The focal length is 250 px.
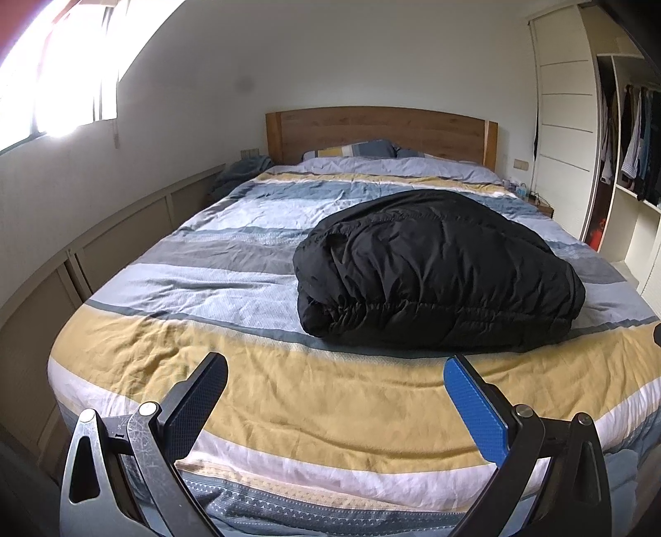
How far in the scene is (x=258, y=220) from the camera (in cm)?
83.4

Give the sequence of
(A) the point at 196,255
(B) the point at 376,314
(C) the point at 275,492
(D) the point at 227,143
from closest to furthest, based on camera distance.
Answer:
(C) the point at 275,492
(B) the point at 376,314
(A) the point at 196,255
(D) the point at 227,143

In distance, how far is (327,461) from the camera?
0.227m

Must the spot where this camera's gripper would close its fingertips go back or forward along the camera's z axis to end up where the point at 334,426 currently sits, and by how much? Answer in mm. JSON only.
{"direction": "forward", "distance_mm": 136}

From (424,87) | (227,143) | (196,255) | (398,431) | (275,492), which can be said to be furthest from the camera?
(227,143)

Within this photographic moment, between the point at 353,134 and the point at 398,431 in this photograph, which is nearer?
the point at 398,431

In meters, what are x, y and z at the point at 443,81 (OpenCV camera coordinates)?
(0.841, -1.556, 1.394)

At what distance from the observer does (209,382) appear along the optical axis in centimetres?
8.9

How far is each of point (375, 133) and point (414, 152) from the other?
1.089ft

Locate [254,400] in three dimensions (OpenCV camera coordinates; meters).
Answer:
(-0.104, 0.153, 0.292)

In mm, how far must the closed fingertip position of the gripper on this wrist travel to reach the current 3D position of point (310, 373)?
222

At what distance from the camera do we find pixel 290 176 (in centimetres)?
146.2

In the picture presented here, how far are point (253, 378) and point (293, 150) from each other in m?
1.893

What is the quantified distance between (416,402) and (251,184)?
1.358 metres

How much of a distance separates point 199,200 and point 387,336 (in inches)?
73.65

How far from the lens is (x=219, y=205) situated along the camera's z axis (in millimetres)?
995

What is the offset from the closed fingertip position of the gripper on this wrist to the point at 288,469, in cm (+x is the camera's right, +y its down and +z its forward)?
(-5.0, 16.7, 8.7)

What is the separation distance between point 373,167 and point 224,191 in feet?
3.567

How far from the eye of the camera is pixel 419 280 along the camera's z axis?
324 mm

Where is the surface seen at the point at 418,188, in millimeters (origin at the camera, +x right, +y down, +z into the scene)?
(436, -485, 1224)

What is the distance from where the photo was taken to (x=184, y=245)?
2.217 feet

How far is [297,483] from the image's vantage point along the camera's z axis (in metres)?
0.207

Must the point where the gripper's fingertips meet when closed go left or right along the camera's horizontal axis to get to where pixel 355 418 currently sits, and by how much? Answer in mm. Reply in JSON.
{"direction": "right", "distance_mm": 25}

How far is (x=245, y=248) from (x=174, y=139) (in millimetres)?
1311

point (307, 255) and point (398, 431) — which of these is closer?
point (398, 431)

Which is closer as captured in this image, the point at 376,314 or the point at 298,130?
the point at 376,314

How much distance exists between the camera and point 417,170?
1.468m
